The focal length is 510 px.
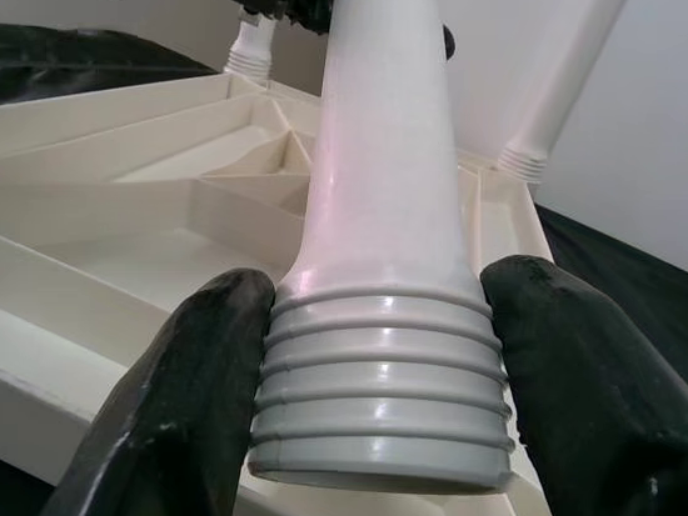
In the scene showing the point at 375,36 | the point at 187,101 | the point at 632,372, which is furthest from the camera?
the point at 187,101

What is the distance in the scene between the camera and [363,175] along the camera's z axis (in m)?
0.097

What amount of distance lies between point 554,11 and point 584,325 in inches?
18.76

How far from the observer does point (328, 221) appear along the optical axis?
0.094 metres

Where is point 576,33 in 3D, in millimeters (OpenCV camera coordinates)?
(210, -204, 447)

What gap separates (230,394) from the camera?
7.0 centimetres

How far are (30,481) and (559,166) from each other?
1.542 ft

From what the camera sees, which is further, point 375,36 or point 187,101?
point 187,101

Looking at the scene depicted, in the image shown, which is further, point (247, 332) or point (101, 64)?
point (101, 64)

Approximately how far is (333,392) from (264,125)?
1.297 feet

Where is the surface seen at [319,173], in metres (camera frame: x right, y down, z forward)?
(-0.005, -0.018, 0.105)

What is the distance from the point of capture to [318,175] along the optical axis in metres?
0.105

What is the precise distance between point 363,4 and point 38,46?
1.600 feet

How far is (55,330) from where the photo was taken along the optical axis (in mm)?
159

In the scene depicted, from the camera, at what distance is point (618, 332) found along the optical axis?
6.6 centimetres

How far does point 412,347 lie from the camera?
7.3 cm

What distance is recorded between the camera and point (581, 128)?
0.461 m

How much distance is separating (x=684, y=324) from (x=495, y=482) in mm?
385

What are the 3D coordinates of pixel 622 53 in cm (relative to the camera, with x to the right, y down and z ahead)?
(24.4, -18.0, 43.5)

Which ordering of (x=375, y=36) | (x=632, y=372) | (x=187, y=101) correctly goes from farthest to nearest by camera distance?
(x=187, y=101)
(x=375, y=36)
(x=632, y=372)

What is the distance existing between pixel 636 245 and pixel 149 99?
1.423 feet

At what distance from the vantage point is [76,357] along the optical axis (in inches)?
6.02
